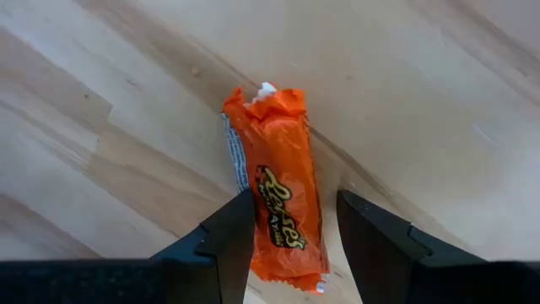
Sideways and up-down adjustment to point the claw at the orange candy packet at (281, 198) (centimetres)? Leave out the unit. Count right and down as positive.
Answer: -0.7, -1.0
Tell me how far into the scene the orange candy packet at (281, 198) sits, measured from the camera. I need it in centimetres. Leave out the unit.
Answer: 9.2
